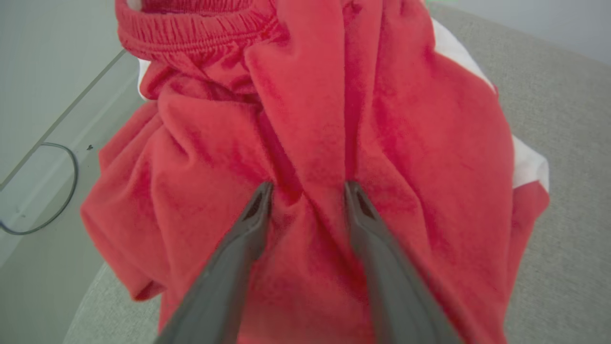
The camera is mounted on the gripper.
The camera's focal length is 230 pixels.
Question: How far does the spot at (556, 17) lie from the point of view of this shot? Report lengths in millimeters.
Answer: ~285 mm

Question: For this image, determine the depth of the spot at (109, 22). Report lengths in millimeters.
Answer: ~562 mm

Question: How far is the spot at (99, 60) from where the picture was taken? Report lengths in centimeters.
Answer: ~58.5 cm

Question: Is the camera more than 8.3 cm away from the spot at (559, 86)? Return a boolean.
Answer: true

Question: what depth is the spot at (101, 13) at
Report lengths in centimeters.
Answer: ~53.6 cm

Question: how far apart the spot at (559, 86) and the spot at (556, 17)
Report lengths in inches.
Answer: ~8.1 in

